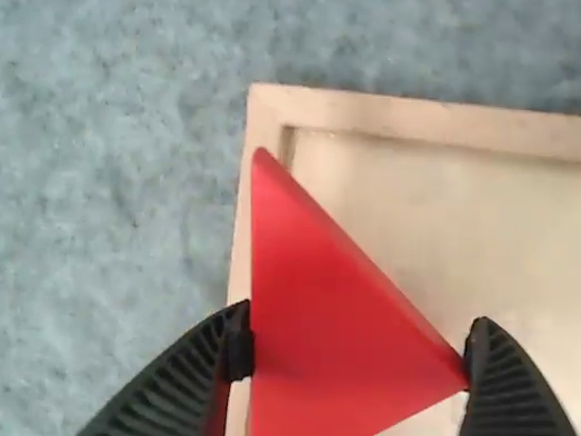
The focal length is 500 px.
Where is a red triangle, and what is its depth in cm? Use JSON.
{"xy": [350, 362], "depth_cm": 11.1}
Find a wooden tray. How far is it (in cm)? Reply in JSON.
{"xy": [516, 217], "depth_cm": 12.9}
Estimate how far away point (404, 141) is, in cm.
12.7
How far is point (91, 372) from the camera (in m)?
0.164
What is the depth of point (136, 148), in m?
0.148
